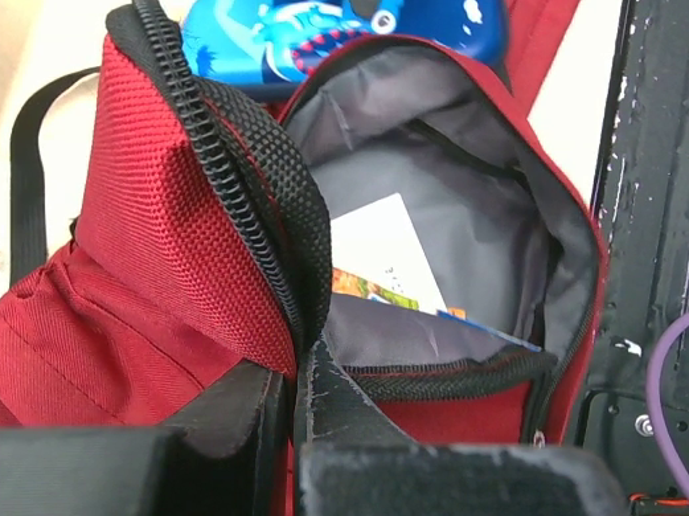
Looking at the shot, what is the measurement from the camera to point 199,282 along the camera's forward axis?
0.326 feet

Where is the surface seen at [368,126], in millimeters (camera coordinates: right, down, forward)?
(16, -87, 341)

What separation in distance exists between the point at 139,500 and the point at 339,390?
0.064m

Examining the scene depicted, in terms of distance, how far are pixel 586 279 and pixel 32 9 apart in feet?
1.561

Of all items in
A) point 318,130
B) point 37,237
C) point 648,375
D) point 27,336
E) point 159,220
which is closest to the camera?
point 159,220

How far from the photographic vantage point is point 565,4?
0.372 meters

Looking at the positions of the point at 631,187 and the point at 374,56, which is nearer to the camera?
the point at 374,56

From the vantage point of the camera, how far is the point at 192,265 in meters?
0.097

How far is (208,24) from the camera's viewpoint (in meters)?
0.346

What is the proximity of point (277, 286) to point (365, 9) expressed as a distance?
0.257 m

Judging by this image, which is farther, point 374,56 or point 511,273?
point 511,273

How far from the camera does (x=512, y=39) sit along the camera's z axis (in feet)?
1.223

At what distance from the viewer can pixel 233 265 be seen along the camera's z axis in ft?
0.322

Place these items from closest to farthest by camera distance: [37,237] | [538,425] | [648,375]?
[538,425], [648,375], [37,237]

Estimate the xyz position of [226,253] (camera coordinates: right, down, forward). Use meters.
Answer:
(-0.022, -0.001, 0.097)

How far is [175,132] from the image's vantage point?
0.083 m

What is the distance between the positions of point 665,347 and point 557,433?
102 millimetres

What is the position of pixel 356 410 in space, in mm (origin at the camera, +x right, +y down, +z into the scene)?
(2, 25, 86)

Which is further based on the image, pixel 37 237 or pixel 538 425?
pixel 37 237

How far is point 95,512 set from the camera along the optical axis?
3.0 cm

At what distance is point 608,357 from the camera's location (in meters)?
0.342

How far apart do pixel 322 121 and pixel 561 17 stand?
0.635ft

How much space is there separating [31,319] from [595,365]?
32.6cm
